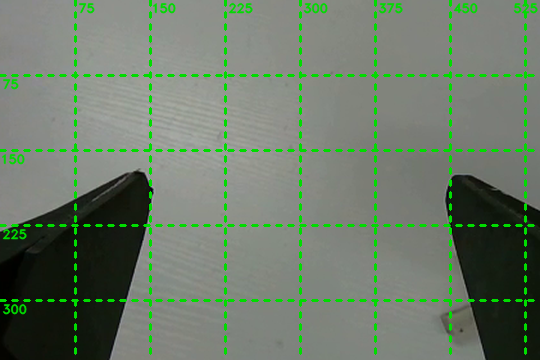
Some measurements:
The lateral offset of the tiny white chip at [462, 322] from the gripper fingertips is 107 millimetres right.
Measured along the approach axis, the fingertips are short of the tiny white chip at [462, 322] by 29 millimetres.
